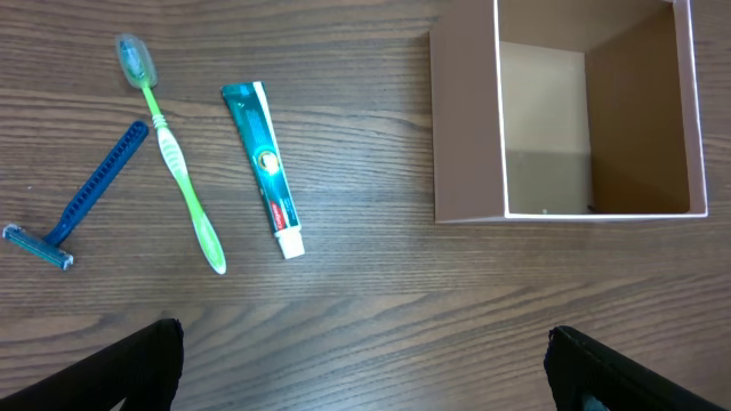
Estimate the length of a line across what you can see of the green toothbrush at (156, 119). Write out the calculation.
Physical size ≈ 17.8 cm
Edge pixels: (125, 34), (212, 267)
Size in the image = sqrt((212 - 125)^2 + (267 - 34)^2) = 249 px
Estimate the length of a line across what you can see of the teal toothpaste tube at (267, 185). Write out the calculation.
Physical size ≈ 14.4 cm
Edge pixels: (241, 84), (287, 258)
Size in the image = sqrt((287 - 241)^2 + (258 - 84)^2) = 180 px
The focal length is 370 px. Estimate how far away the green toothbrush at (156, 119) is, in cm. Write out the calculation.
Distance = focal length * physical size / size in the image = 370 * 17.8 / 249 = 26.4 cm
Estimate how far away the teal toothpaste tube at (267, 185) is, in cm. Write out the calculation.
Distance = focal length * physical size / size in the image = 370 * 14.4 / 180 = 29.6 cm
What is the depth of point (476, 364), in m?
0.34
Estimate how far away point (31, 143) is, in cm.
26.0
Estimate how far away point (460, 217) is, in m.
0.29
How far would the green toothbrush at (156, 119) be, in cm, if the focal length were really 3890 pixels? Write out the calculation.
Distance = focal length * physical size / size in the image = 3890 * 17.8 / 249 = 278.1 cm
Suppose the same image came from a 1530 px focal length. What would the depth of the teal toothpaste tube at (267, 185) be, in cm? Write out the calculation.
Distance = focal length * physical size / size in the image = 1530 * 14.4 / 180 = 122.4 cm
